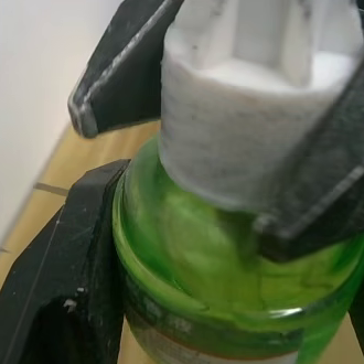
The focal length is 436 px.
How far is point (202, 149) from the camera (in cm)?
5.5
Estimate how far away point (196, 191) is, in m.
0.06
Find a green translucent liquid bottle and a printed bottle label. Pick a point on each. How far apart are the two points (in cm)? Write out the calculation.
Green translucent liquid bottle: at (225, 305), depth ≈ 5.8 cm
Printed bottle label: at (218, 360), depth ≈ 6.3 cm
Offset in the image plane ≈ 1.0 cm
Depth offset = 6.3 - 5.8 = 0.5 cm
Straight-line distance = √(offset in the image plane² + depth offset²) = √(1.0² + 0.5²) = 1.1 cm
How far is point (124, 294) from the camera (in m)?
0.07
